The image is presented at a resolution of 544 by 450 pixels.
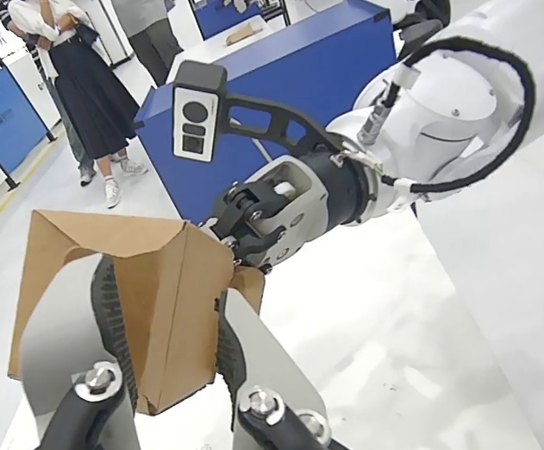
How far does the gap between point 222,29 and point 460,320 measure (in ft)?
9.186

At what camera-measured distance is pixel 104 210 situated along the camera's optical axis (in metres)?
2.791

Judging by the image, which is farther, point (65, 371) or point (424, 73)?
point (424, 73)

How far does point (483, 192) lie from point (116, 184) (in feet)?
7.311

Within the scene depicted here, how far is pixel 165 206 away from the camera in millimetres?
2510

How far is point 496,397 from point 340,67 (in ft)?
2.716

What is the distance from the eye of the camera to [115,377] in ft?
0.273

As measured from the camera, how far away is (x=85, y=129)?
2654 millimetres

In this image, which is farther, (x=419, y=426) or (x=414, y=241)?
(x=414, y=241)

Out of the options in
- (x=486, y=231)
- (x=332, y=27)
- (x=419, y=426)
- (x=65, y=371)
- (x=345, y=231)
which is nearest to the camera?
(x=65, y=371)

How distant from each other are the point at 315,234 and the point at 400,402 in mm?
198

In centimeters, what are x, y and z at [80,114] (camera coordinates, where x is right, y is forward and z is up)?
(-121.0, 260.8, 71.5)

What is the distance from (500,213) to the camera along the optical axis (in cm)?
157.9

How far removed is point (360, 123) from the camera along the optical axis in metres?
0.309

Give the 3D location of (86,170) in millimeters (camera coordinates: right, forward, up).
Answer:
(-1444, 3171, 444)

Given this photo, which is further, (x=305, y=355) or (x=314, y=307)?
(x=314, y=307)

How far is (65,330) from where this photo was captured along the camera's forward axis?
9.0 centimetres

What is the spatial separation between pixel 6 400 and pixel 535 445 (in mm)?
1859

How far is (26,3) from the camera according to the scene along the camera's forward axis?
7.682 ft

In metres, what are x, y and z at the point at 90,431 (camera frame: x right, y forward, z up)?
(-0.036, 0.072, -0.040)

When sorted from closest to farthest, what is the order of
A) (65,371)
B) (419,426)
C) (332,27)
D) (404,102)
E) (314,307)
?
(65,371) → (404,102) → (419,426) → (314,307) → (332,27)

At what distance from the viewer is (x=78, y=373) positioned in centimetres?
8.6

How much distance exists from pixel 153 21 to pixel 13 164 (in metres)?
2.639
